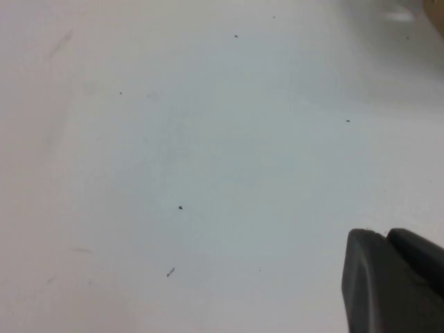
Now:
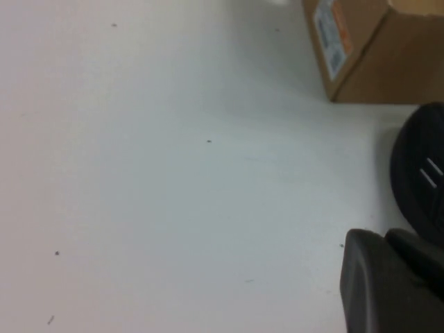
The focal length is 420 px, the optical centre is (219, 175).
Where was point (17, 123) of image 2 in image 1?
[145, 99]
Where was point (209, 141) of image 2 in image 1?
[348, 120]
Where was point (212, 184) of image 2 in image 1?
[357, 158]
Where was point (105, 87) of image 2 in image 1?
[232, 77]
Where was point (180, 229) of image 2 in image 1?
[320, 196]
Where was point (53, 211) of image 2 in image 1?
[175, 170]
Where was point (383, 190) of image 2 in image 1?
out of view
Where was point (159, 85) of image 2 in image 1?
[288, 76]
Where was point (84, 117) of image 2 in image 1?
[210, 98]
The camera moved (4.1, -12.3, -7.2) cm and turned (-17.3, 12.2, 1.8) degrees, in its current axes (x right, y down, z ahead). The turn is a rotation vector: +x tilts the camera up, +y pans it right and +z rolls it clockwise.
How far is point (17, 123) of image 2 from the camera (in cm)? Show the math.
Match in image 1: (145, 99)
Lens distortion: small
Without the rotation = (145, 99) rotated by (17.3, -12.2, -1.8) degrees = (27, -51)
Shift in y = -51 - 123 = -174 px
Pixels from centre = -51 - 175 = -226 px
Depth = (focal length * move down - pixels from centre * move ahead) / shift = (420 * (-12.3) - (-226) * (-7.2)) / (-174) = (-5166 - 1627.2) / (-174) = -6793.2 / (-174) = 39.0 cm
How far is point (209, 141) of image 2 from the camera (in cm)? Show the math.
Match in image 1: (348, 120)
Lens distortion: small
Without the rotation = (348, 120) rotated by (17.3, -12.2, -1.8) degrees = (257, -17)
Shift in y = -17 - 141 = -158 px
Pixels from centre = -17 - 175 = -192 px
Depth = (focal length * move down - pixels from centre * move ahead) / shift = (420 * (-12.3) - (-192) * (-7.2)) / (-158) = (-5166 - 1382.4) / (-158) = -6548.4 / (-158) = 41.4 cm
